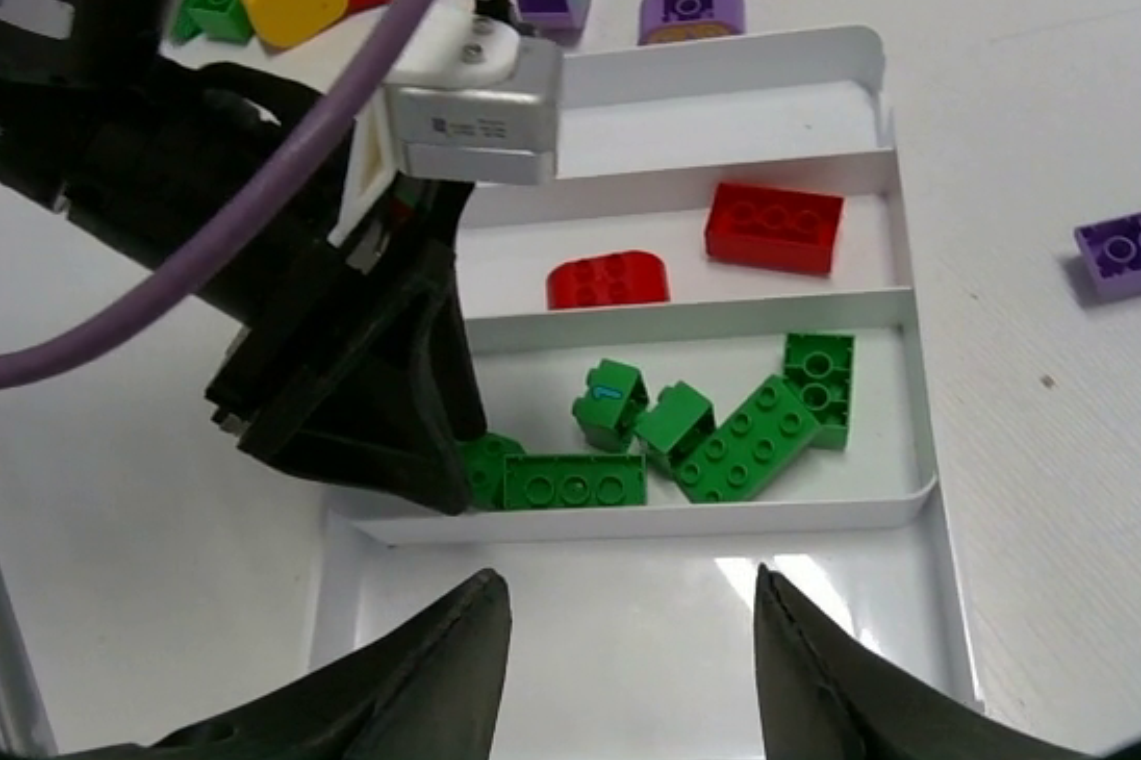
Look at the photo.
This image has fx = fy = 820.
<question>Grasp planning: width of the green brick @ (542,482), in cm? Leave out the unit.</question>
<answer>2.4</answer>
<question>Could you estimate how far the green brick @ (542,482) is from the camera, in cm? Leave out the unit.</question>
<answer>37.3</answer>
<question>What's the real length of the green lego @ (773,425), longest dimension, in cm? Leave out the unit.</question>
<answer>6.3</answer>
<question>the green lego @ (773,425) how wide
Use cm. Leave out the unit.</question>
<answer>3.1</answer>
<question>Determine the distance from the green lego @ (773,425) to the green brick @ (542,482). Use cm. Leave out the unit.</question>
<answer>10.7</answer>
